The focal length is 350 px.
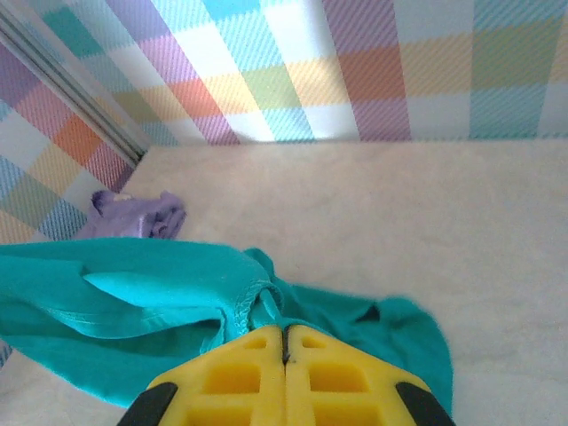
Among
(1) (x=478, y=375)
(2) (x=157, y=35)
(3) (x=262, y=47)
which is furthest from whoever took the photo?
(2) (x=157, y=35)

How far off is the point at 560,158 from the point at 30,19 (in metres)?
0.910

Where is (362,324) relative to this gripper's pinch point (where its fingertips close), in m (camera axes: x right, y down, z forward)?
(0.099, 0.099, 0.331)

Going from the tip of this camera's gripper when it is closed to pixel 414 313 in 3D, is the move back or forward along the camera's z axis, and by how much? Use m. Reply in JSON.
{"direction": "forward", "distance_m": 0.318}

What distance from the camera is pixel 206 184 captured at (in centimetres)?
71.7

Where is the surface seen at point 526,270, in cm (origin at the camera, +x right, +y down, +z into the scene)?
(28.8, 6.5, 40.2)

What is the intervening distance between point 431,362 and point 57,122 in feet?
2.754

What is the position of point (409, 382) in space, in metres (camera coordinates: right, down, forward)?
(0.023, 0.030, 0.062)

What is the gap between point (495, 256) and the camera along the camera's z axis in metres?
0.424

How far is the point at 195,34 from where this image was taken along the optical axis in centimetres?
55.7

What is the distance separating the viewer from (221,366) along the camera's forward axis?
0.070 meters

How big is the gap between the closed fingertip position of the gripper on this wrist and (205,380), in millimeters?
31

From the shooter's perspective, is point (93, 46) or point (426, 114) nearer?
point (426, 114)

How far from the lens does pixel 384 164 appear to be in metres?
0.569

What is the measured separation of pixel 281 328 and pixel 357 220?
17.98 inches

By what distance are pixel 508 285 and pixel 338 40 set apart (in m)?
0.385

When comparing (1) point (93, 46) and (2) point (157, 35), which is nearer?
(2) point (157, 35)

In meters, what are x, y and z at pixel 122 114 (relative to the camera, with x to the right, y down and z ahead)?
(-0.368, -0.233, 0.812)

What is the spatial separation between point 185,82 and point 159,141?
0.797ft

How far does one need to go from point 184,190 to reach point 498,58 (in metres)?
0.582

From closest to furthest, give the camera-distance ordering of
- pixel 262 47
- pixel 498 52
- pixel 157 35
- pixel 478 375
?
pixel 478 375 → pixel 498 52 → pixel 262 47 → pixel 157 35

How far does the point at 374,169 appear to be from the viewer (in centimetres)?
57.3

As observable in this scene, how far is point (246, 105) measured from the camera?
2.146 ft

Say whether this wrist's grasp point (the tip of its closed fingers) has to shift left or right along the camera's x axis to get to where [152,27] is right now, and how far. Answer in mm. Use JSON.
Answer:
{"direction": "left", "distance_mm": 213}

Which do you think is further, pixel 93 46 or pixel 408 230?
pixel 93 46

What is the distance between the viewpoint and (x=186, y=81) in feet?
2.143

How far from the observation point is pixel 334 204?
1.848ft
